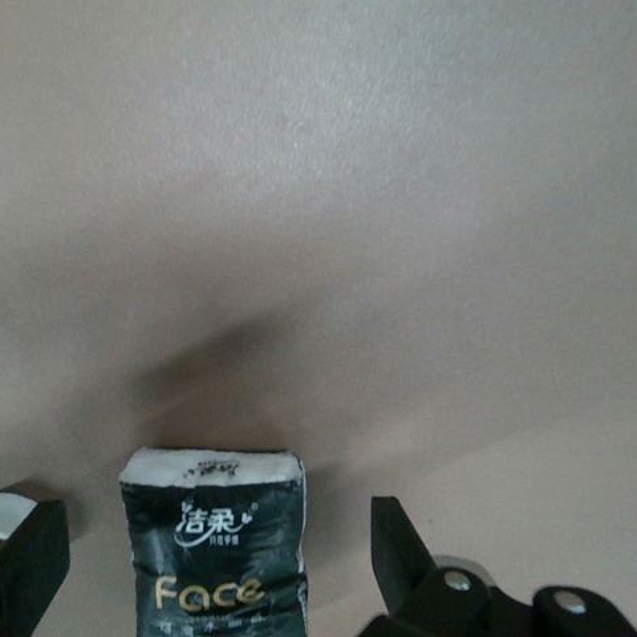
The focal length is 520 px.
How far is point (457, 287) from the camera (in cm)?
16.0
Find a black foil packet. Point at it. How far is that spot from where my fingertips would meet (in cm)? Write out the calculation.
Where the fingertips would meet: pixel (220, 507), depth ≈ 16.4 cm
Black foil packet: pixel (216, 544), depth ≈ 14.8 cm
Forward = object depth − fingertip depth = 14.8 − 16.4 = -1.6 cm
Right of the fingertips ≈ 0.0 cm
Down from the fingertips ≈ 0.5 cm
Distance = √(forward² + right² + down²) = √((-1.6)² + 0.0² + 0.5²) = 1.7 cm
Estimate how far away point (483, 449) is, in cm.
17.4
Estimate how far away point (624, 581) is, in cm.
18.8
